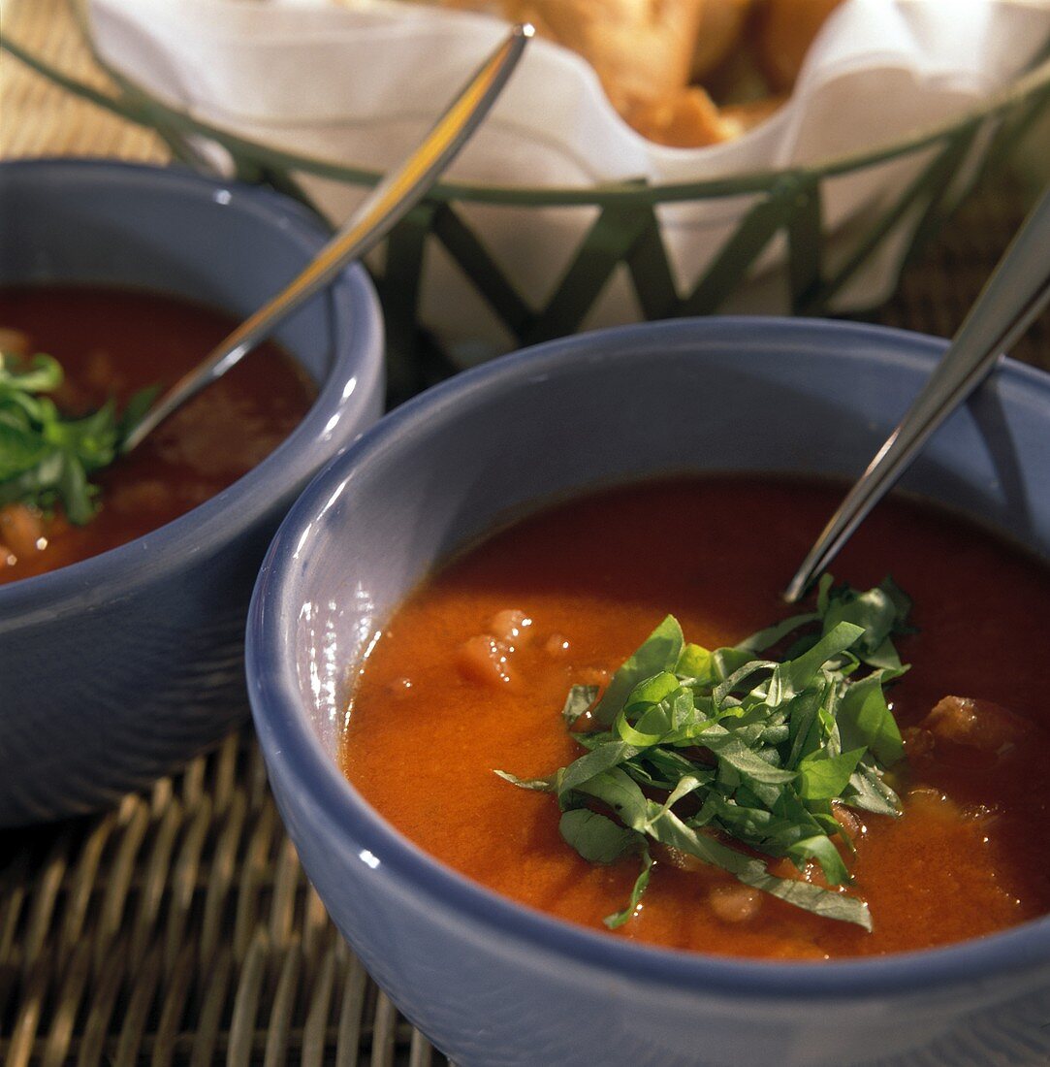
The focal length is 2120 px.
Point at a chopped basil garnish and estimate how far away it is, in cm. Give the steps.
Pixel: (743, 748)
Opposite edges: (560, 828), (906, 668)
Size in pixels = sqrt((906 - 560)**2 + (828 - 668)**2) = 381 px
Real size ~ 5.8 cm
Depth = focal length * real size / size in pixels = 2120 * 5.8 / 381 = 32.3 cm
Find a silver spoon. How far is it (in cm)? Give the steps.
Pixel: (357, 225)
Opposite edges: (130, 449), (529, 27)
Size in pixels = sqrt((529 - 130)**2 + (449 - 27)**2) = 581 px
Real size ~ 11.2 cm
Depth = focal length * real size / size in pixels = 2120 * 11.2 / 581 = 40.9 cm
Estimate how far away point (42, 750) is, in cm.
35.6
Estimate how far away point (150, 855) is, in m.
0.385
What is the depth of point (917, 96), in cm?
44.6
